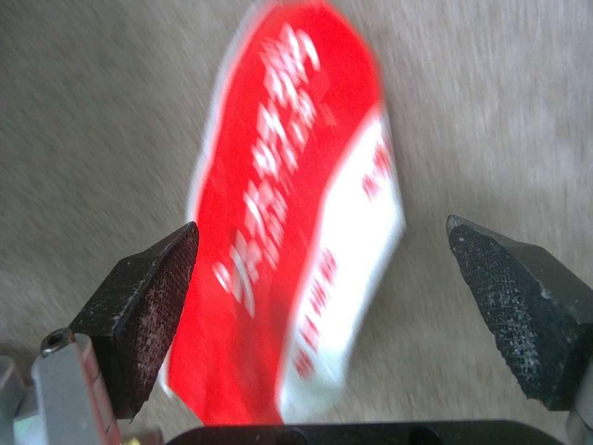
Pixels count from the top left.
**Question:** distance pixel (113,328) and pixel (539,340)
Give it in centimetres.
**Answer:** 10.7 centimetres

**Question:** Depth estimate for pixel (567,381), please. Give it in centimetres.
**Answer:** 7.1 centimetres

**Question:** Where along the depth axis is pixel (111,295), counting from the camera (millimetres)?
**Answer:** 81 millimetres

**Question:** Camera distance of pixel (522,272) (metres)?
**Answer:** 0.082 metres

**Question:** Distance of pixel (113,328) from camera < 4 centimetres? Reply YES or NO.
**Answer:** NO

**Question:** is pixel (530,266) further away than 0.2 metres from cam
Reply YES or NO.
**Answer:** NO

